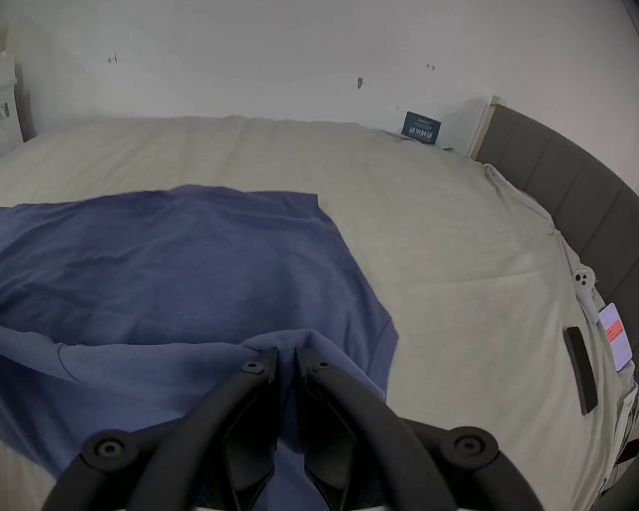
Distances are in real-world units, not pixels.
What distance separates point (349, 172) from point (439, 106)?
0.738 meters

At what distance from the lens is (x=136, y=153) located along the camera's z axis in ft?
1.227

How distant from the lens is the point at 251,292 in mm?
204

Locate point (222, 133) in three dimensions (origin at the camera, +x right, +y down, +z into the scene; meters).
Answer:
(-0.237, -0.305, 0.515)

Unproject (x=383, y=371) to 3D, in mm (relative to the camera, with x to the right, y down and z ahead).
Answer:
(55, 95, 181)

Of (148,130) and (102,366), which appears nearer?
(102,366)

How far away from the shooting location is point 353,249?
0.282m

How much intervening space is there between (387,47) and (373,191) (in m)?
0.697

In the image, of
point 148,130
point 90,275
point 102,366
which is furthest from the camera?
point 148,130

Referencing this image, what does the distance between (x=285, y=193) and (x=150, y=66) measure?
85.2cm

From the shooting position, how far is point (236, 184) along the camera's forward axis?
336 mm

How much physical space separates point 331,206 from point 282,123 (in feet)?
1.576

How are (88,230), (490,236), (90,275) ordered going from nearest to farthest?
(90,275) → (88,230) → (490,236)

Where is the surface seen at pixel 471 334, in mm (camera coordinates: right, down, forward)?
(170, 87, 226)

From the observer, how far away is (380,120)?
0.835m

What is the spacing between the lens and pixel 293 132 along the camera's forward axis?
59.2 centimetres

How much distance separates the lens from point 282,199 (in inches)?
11.75

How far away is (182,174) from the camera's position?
335mm

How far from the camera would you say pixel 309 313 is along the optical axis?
20.0cm

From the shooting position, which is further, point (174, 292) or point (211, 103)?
point (211, 103)

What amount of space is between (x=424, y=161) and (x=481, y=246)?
363mm

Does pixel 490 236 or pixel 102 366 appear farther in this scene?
pixel 490 236

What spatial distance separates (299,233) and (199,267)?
0.364 feet
